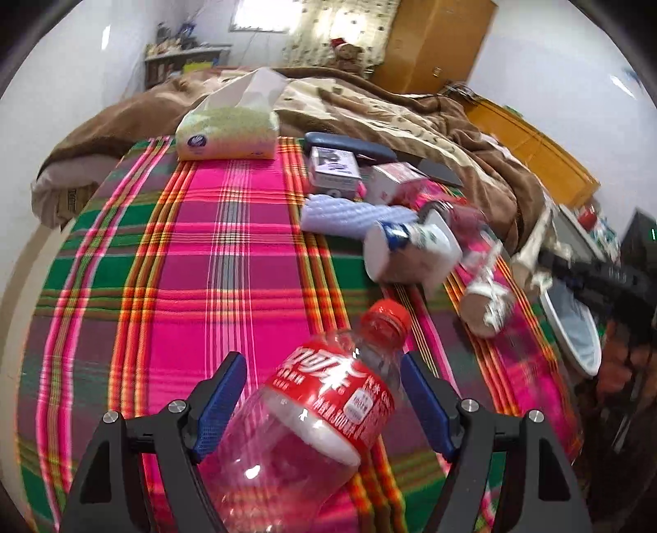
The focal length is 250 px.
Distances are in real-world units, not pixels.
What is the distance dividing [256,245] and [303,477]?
17.5 centimetres

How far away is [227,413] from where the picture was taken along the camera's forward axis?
0.277 ft

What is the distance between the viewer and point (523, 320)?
0.236m

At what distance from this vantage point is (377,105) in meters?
0.952

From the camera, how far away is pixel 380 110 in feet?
2.623

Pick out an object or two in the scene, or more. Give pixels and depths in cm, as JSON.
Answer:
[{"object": "empty red-labelled bottle", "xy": [312, 414], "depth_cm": 8.9}, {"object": "plaid sheet", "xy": [230, 263], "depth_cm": 18.9}]

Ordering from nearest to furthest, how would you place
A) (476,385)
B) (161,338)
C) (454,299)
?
(161,338) → (476,385) → (454,299)

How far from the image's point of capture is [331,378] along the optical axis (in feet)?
0.330

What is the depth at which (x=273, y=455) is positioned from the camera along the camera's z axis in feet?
0.268

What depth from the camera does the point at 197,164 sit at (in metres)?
0.265

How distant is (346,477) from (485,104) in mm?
2127

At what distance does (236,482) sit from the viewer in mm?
75

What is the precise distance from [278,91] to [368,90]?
1.320 m

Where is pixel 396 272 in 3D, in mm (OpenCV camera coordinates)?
(55, -12, 191)

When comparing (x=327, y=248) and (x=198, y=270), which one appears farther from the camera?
(x=327, y=248)

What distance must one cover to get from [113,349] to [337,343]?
0.486 ft

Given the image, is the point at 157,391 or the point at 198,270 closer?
the point at 157,391

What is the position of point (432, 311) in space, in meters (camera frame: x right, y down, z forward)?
(0.094, 0.020, 0.208)
